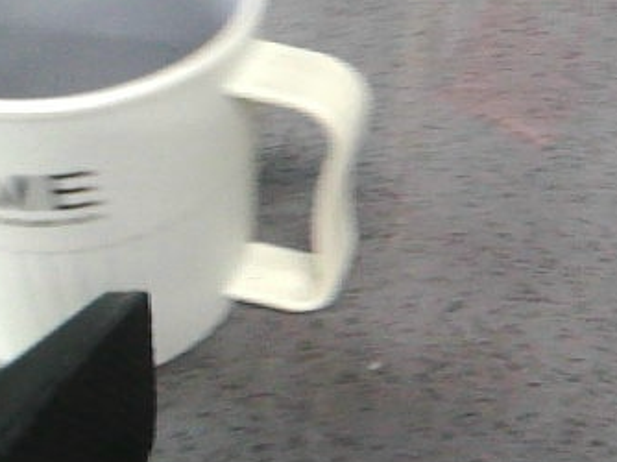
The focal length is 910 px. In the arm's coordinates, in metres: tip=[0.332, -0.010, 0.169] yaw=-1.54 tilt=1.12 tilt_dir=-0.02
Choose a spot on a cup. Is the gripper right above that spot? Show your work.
Cup: pixel (71, 115)
Spot straight below the gripper: below the picture
Gap right in the picture ~ -0.064 m
Gap up in the picture ~ 0.061 m
Picture right, in the arm's axes = (cos(yaw), sin(yaw)) = (cos(-1.54), sin(-1.54)) = (0.031, -1.000)
Picture up, in the arm's axes = (-sin(yaw), cos(yaw)) = (1.000, 0.031)
Move = gap right * picture right + gap up * picture up = -0.064 * (0.031, -1.000) + 0.061 * (1.000, 0.031) = (0.059, 0.066) m
Goal = tip + move = (0.332, -0.010) + (0.059, 0.066) = (0.391, 0.056) m
Length of the move = sqrt(0.059**2 + 0.066**2) = 0.089 m
Lined up (within 0.02 m)? 0.089 >= 0.02, so no
